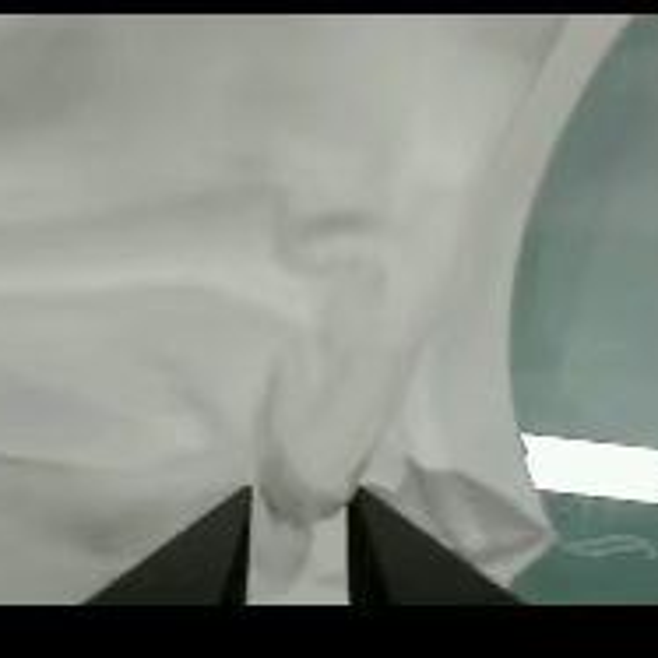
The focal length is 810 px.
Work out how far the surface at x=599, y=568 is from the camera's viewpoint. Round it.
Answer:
26 cm
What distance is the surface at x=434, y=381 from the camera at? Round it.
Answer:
22 cm
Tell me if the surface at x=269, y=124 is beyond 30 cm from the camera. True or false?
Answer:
false
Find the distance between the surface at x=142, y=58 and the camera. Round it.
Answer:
17 cm
